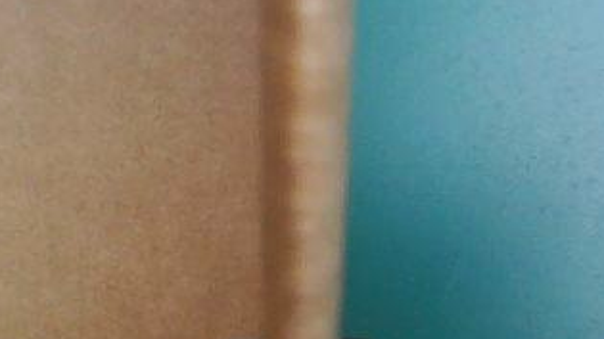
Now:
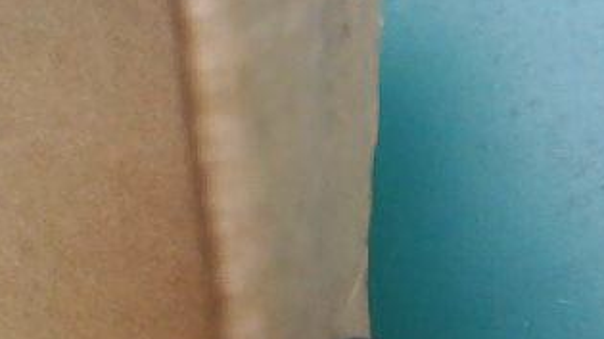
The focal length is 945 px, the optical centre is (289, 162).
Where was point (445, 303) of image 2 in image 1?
[488, 334]
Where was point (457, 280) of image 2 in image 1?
[501, 316]
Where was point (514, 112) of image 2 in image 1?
[574, 186]
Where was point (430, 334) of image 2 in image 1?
out of view
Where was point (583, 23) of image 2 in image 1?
out of view
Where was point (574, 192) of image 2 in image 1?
out of view
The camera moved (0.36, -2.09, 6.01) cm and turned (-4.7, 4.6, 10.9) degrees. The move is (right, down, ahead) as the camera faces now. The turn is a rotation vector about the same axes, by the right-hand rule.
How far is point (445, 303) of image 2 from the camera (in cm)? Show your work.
In image 1: (488, 334)
Lens distortion: small
Corrected for the turn = (488, 334) rotated by (4.7, -4.6, -10.9) degrees = (430, 221)
Shift in y = 221 − 303 = -82 px
Pixels from centre = 221 − 162 = 59 px
Depth = (focal length × move down − pixels from centre × move ahead) / shift = (945 × (-2.09) − 59 × 6.01) / (-82) = (-1975.05 − 354.59) / (-82) = -2329.64 / (-82) = 28.4 cm
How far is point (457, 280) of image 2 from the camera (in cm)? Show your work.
In image 1: (501, 316)
Lens distortion: small
Corrected for the turn = (501, 316) rotated by (4.7, -4.6, -10.9) degrees = (439, 201)
Shift in y = 201 − 280 = -79 px
Pixels from centre = 201 − 162 = 39 px
Depth = (focal length × move down − pixels from centre × move ahead) / shift = (945 × (-2.09) − 39 × 6.01) / (-79) = (-1975.05 − 234.39) / (-79) = -2209.44 / (-79) = 28.0 cm
